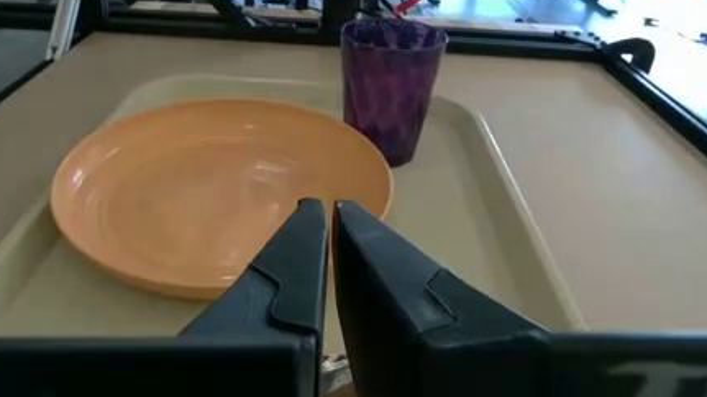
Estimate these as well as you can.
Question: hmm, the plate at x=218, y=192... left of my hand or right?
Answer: left

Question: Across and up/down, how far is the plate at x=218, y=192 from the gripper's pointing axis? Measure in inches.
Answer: 2.8 inches to the left; 5.5 inches down

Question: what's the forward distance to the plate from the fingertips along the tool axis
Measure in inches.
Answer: ~12.0 inches

